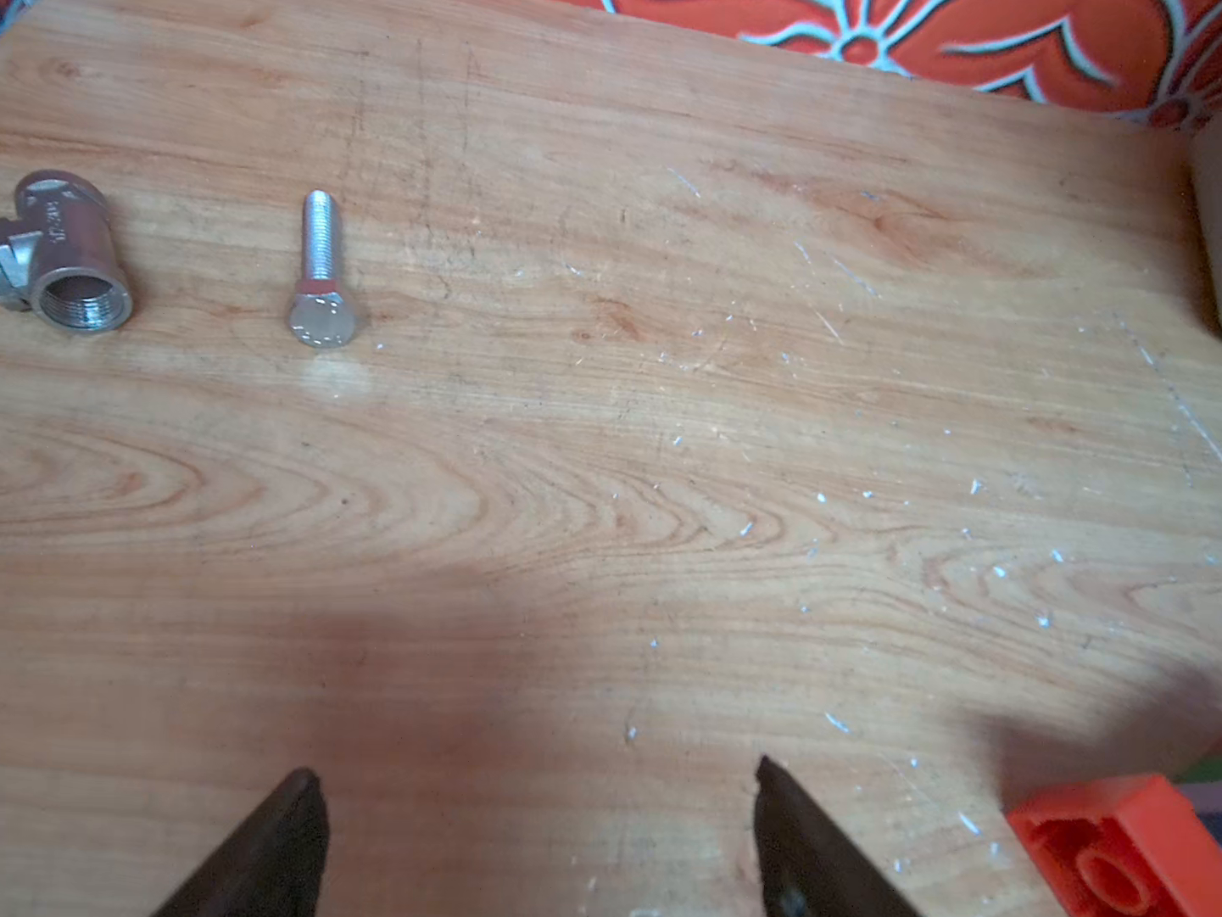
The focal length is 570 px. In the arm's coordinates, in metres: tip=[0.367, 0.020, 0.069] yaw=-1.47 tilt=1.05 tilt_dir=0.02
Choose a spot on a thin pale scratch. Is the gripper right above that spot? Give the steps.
Thin pale scratch: pixel (1185, 410)
Spot straight below the gripper: (504, 815)
Error right in the picture: about 0.289 m
Error up in the picture: about 0.141 m
Picture right, in the arm's axes = (cos(yaw), sin(yaw)) = (cos(-1.47), sin(-1.47)) = (0.101, -0.995)
Picture up, in the arm's axes = (-sin(yaw), cos(yaw)) = (0.995, 0.101)
Move = error right * picture right + error up * picture up = 0.289 * (0.101, -0.995) + 0.141 * (0.995, 0.101) = (0.169, -0.273) m
Goal = tip + move = (0.367, 0.020) + (0.169, -0.273) = (0.536, -0.253) m
Distance to move = sqrt(0.169^2 + (-0.273)^2) = 0.321 m
Lined up (within 0.02 m)? 0.321 >= 0.02, so no
